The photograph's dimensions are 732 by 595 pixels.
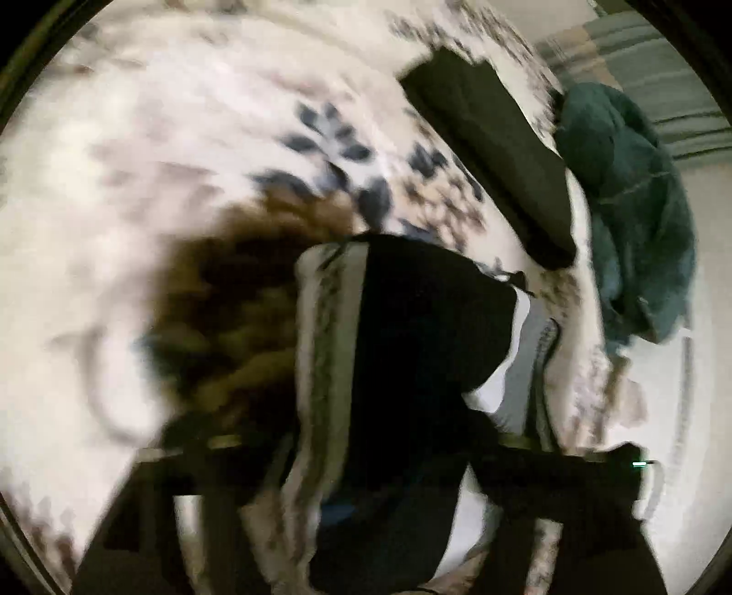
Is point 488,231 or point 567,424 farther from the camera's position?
point 567,424

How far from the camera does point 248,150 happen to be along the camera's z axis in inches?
5.67

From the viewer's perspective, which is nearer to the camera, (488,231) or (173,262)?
(173,262)

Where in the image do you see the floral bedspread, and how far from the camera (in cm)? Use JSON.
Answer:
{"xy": [182, 137], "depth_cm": 12.3}

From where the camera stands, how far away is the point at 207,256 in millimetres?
132

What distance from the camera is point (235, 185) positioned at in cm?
14.0

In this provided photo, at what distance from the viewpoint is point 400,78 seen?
0.702ft

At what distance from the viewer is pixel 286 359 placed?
151 millimetres

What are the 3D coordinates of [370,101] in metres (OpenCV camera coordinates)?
(0.004, -0.179, 0.194)

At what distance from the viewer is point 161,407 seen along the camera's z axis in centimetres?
11.3

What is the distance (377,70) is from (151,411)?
1.076ft

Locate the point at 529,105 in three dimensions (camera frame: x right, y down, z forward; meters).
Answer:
(0.353, -0.438, 0.404)

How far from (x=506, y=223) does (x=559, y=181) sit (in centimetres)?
16.8

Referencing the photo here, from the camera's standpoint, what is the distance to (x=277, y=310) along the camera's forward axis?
15.0cm

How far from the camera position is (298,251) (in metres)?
0.158

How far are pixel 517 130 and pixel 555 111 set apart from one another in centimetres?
47.9

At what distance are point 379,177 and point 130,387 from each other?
21.3cm

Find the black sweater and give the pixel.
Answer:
(411, 366)

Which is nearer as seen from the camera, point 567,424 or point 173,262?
point 173,262
